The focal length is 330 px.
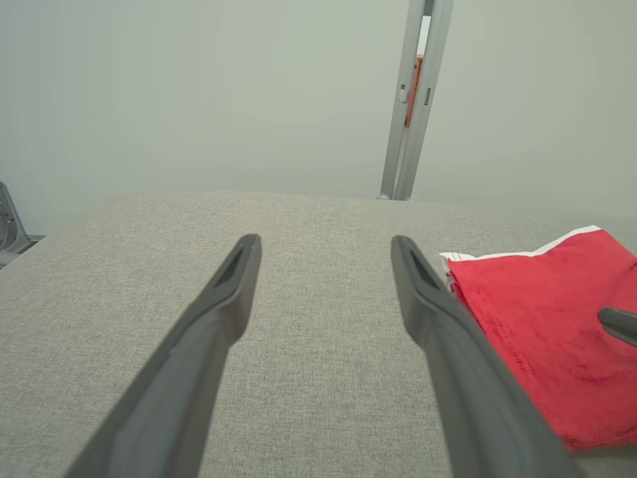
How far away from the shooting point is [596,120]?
0.720m

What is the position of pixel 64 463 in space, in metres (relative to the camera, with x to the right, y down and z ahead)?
(-0.145, 0.129, 0.179)

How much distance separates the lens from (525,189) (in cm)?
80.9

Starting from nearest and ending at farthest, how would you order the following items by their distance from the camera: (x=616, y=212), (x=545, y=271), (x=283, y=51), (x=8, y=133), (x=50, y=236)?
(x=545, y=271), (x=50, y=236), (x=283, y=51), (x=8, y=133), (x=616, y=212)

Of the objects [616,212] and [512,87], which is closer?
[512,87]

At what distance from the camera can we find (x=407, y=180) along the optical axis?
80.3cm

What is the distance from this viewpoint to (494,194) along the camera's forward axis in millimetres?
817

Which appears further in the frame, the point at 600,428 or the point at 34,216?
the point at 34,216

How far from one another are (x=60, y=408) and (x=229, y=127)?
2.154 feet

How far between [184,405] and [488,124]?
2.748 feet

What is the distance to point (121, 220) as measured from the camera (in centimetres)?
40.4

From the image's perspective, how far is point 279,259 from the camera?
0.336m

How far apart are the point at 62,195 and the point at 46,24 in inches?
15.87

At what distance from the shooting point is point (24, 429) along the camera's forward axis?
0.625 feet

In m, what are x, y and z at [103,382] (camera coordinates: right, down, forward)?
(-0.147, 0.098, 0.218)

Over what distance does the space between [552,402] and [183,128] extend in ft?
2.620

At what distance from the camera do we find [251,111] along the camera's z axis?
72.6cm

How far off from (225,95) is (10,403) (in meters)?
0.662

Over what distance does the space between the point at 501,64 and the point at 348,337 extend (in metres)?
0.706

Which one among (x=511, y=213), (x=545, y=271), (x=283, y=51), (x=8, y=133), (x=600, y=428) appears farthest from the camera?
(x=8, y=133)

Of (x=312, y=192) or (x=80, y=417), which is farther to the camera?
(x=312, y=192)

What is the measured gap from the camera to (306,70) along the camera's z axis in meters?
0.682

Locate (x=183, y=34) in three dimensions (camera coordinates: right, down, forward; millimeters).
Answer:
(-280, -425, 645)
